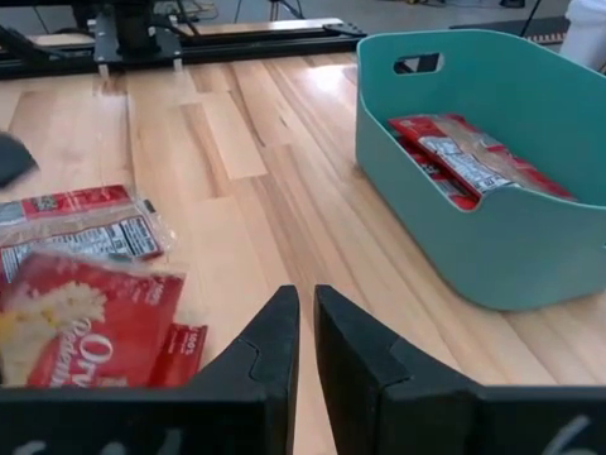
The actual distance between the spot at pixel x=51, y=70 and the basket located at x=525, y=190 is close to 609 mm.
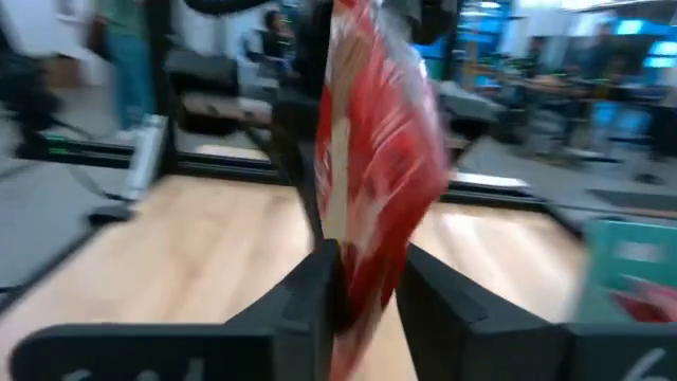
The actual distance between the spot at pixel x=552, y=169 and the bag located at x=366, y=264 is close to 4154 mm.
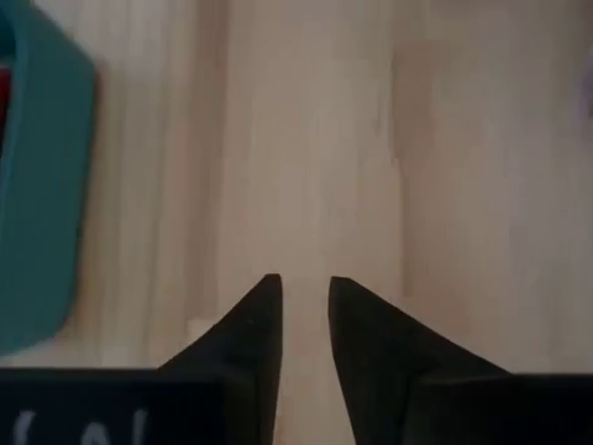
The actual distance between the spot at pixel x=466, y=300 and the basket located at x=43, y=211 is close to 268 mm.
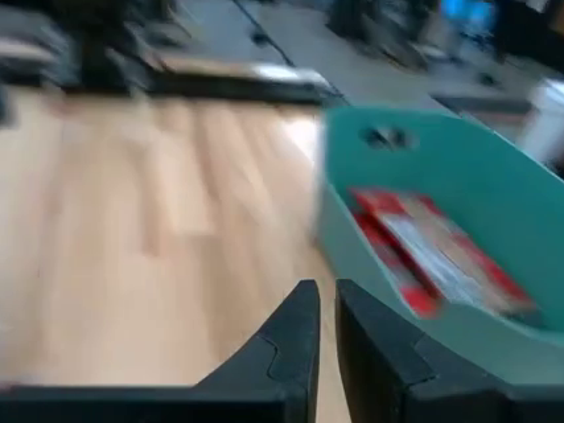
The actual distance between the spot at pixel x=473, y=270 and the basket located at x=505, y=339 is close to 178 mm.
